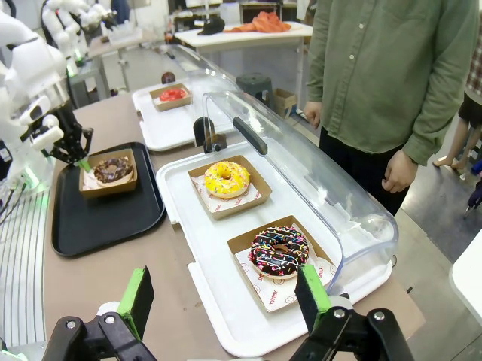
Input: Would you mind estimating how wide the yellow donut located at (227, 178) is? Report lengths in mm. Tell me briefly.
Output: It's about 89 millimeters across.
Input: How wide is the chocolate donut located at (275, 263), so I know how far to open the claw? Report lengths in mm. Tell me briefly.
Output: 92 millimeters
Input: I'd like to know which is nearer the camera: the black tray located at (93, 225) or the chocolate donut located at (275, 263). Tell me briefly.
Output: The chocolate donut, by the look of it.
